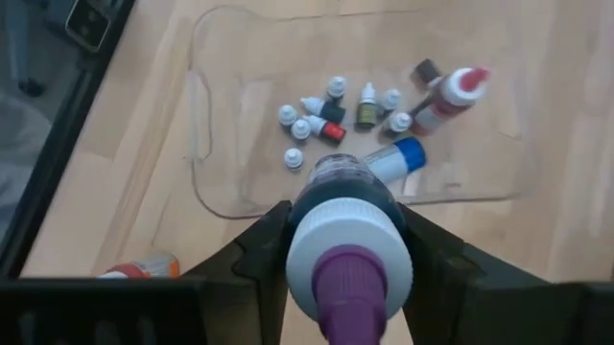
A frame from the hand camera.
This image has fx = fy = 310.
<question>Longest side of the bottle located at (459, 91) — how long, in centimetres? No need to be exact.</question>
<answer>Approximately 8 centimetres</answer>
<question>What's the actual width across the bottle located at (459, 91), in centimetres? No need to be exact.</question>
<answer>Approximately 3 centimetres</answer>
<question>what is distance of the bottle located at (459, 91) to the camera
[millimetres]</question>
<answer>Approximately 243 millimetres</answer>
